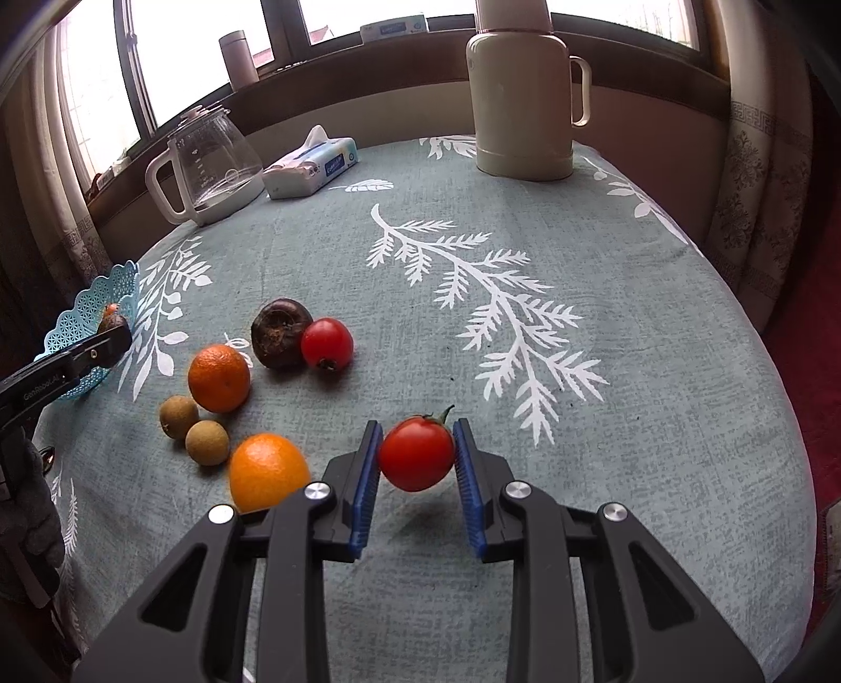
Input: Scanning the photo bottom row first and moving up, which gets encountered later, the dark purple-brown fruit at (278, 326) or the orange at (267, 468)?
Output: The dark purple-brown fruit
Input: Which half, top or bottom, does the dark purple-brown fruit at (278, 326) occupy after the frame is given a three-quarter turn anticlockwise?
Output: Top
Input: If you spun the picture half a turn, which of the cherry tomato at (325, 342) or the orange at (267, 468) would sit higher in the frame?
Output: The orange
